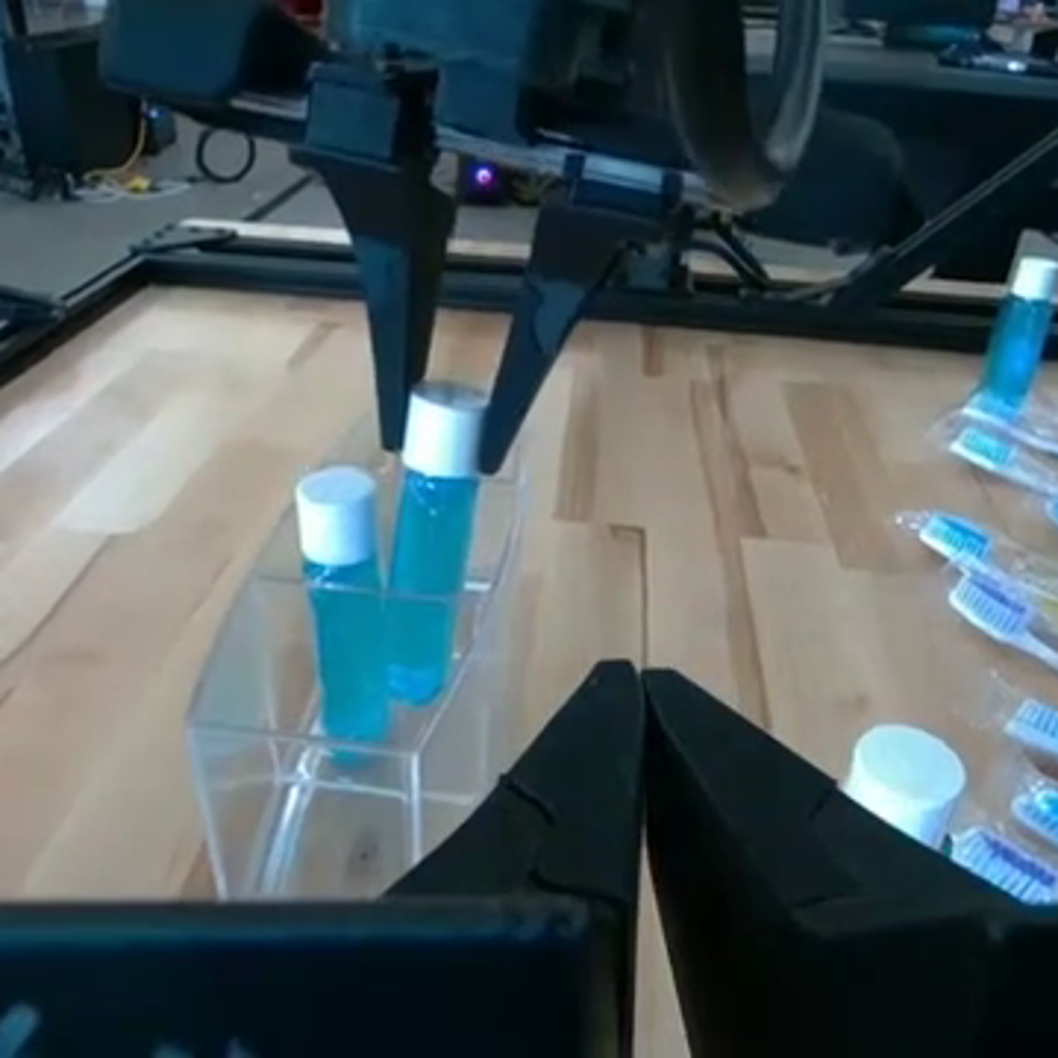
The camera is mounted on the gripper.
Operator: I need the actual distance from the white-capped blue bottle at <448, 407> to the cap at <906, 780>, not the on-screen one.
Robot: 14.1 cm.
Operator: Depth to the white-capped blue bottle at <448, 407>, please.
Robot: 24.8 cm.
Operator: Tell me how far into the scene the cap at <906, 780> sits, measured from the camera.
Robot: 20.0 cm.
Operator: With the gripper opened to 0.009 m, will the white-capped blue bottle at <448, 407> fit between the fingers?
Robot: No.
